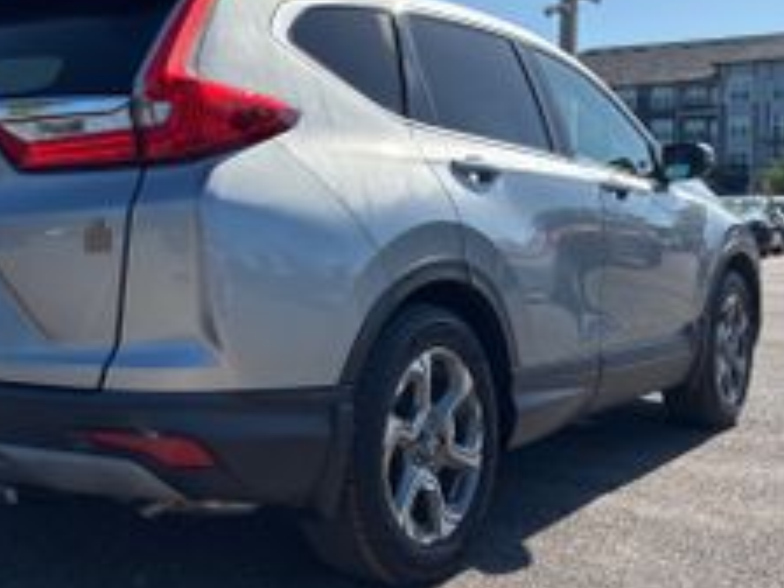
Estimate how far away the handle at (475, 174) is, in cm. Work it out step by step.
Opposite edges: (450, 162), (498, 179)
Physical size ~ 13.3 cm
Size in the image = sqrt((498 - 450)**2 + (179 - 162)**2) = 51 px
Focal length ~ 1050 px
Distance = focal length * physical size / size in the image = 1050 * 13.3 / 51 = 273.8 cm
